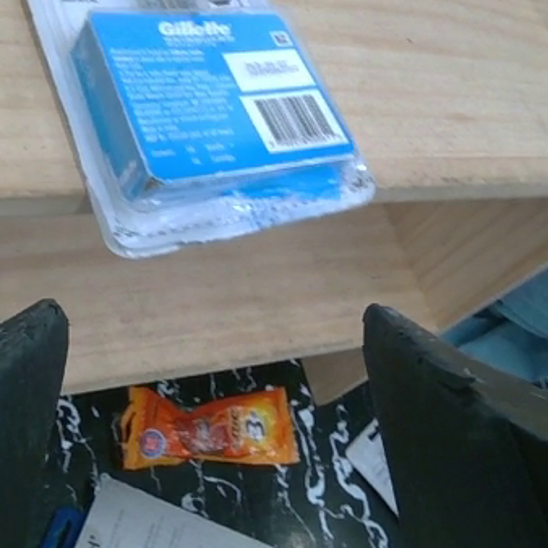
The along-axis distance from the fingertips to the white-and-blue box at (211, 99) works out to 0.088 m.
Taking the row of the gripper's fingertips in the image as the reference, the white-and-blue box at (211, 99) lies above it.
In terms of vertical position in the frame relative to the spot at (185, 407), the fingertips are further up.
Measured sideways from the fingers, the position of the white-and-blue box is 0.004 m to the left.
